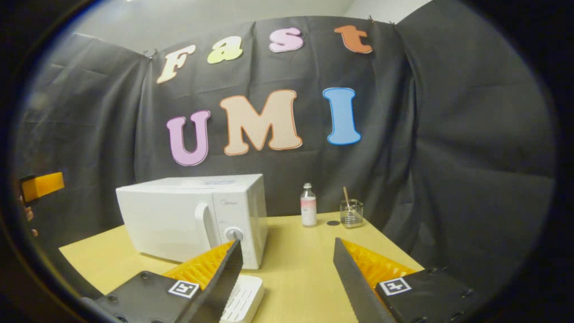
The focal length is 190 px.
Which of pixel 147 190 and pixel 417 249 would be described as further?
pixel 417 249

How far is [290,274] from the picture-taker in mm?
365

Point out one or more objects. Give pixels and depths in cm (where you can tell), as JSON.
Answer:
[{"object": "tabletop", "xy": [297, 297], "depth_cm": 26.9}, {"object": "white tray", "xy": [244, 300]}]

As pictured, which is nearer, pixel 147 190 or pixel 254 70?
pixel 147 190

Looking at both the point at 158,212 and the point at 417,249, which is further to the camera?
the point at 417,249

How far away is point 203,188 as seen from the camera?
37.4 cm

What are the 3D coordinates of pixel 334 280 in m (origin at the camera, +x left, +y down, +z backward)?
(-0.111, 0.308, -0.320)

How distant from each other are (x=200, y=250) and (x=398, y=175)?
914 mm

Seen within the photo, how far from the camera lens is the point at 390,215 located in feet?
2.725

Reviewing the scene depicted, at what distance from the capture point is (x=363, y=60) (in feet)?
2.620

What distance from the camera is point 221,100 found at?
837 mm

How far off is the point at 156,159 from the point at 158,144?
3.92 inches

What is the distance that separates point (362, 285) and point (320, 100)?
0.865m

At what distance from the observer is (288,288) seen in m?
0.306

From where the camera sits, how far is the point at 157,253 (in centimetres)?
37.0

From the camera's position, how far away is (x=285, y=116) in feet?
2.714

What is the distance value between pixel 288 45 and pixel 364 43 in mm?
463

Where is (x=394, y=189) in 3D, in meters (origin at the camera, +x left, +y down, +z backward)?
(-0.567, 0.163, -0.823)
